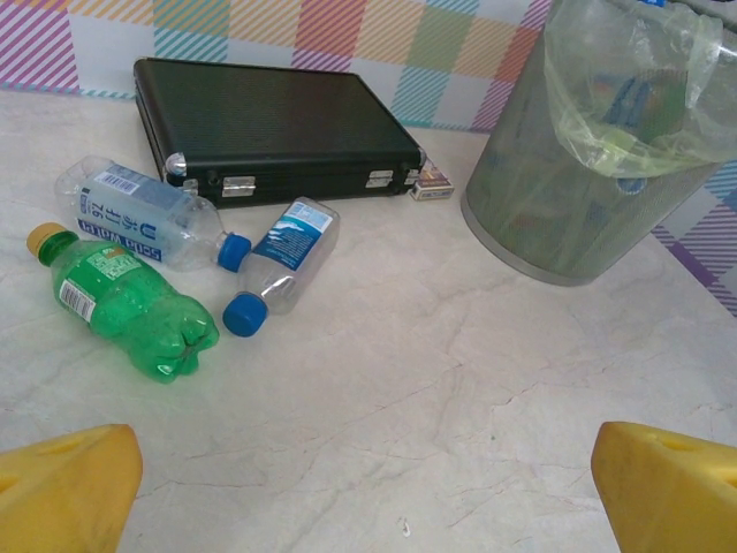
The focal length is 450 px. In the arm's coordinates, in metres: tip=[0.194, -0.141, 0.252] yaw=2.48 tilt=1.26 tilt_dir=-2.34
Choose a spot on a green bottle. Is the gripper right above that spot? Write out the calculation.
Green bottle: at (127, 305)
Spot straight below the gripper: below the image
Gap right in the image ≈ -0.111 m
Gap up in the image ≈ 0.165 m
Image right, in the arm's axes = (cos(yaw), sin(yaw)) = (cos(2.48), sin(2.48)) = (-0.789, 0.614)
Image up, in the arm's axes = (-sin(yaw), cos(yaw)) = (-0.614, -0.789)
Move = gap right × image right + gap up × image up = -0.111 × (-0.789, 0.614) + 0.165 × (-0.614, -0.789) = (-0.014, -0.198) m
New position = tip + move = (0.194, -0.141) + (-0.014, -0.198) = (0.180, -0.339) m
Length of the move = √((-0.014)² + (-0.198)²) = 0.198 m
Lined up (within 0.02 m)? 0.198 ≥ 0.02, so no
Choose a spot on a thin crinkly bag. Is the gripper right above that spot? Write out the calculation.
Thin crinkly bag: at (622, 69)
Spot straight below the gripper: below the image
Gap right in the image ≈ 0.222 m
Gap up in the image ≈ 0.343 m
Image right, in the arm's axes = (cos(yaw), sin(yaw)) = (cos(2.48), sin(2.48)) = (-0.789, 0.614)
Image up, in the arm's axes = (-sin(yaw), cos(yaw)) = (-0.614, -0.789)
Move = gap right × image right + gap up × image up = 0.222 × (-0.789, 0.614) + 0.343 × (-0.614, -0.789) = (-0.386, -0.134) m
New position = tip + move = (0.194, -0.141) + (-0.386, -0.134) = (-0.192, -0.275) m
Length of the move = √((-0.386)² + (-0.134)²) = 0.409 m
Lined up (within 0.02 m)? 0.409 ≥ 0.02, so no
